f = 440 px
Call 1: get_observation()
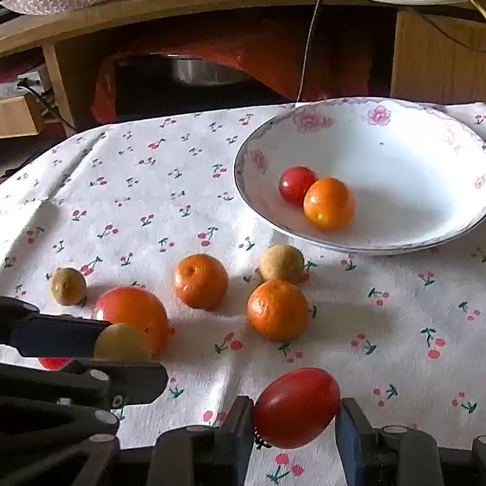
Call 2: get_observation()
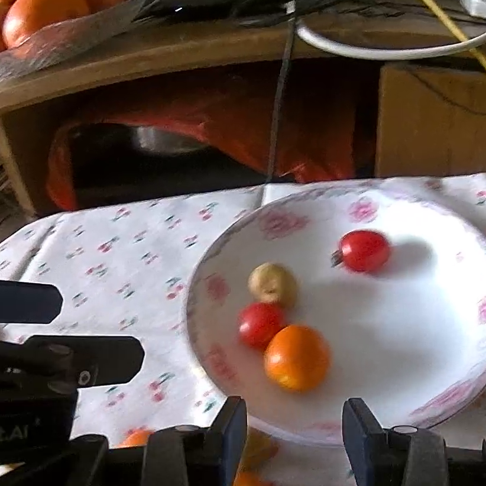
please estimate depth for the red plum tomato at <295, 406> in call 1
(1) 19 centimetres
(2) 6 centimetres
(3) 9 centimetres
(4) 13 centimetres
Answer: (4) 13 centimetres
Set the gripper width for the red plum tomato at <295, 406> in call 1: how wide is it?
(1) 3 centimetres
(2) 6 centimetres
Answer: (1) 3 centimetres
